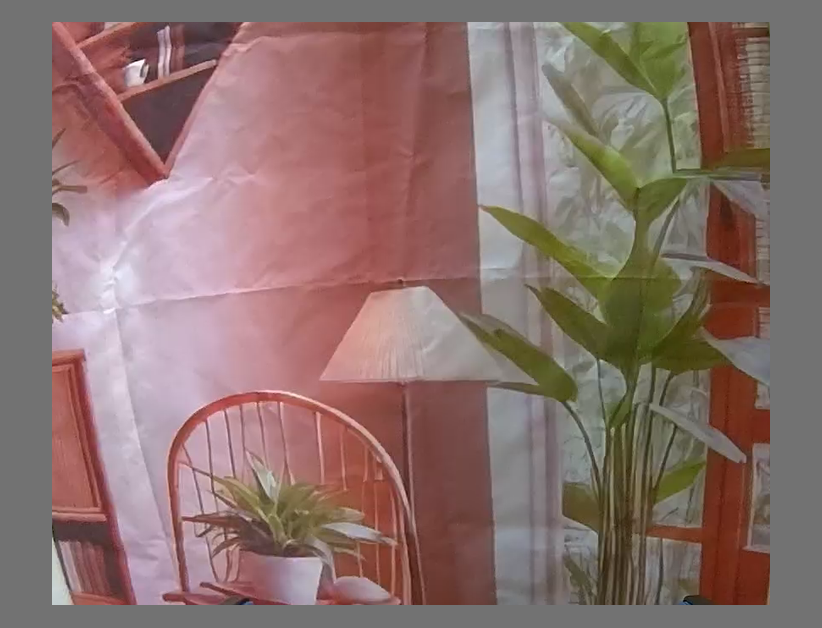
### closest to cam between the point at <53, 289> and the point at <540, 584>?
The point at <540, 584>.

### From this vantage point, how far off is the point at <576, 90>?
74.2 cm.

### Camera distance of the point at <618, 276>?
74.3 cm.

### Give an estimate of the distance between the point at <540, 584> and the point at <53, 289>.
93.0 cm.

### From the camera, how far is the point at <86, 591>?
102.6 cm.

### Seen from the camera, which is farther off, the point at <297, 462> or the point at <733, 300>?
The point at <297, 462>.

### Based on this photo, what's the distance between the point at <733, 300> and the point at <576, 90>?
32.2 cm.

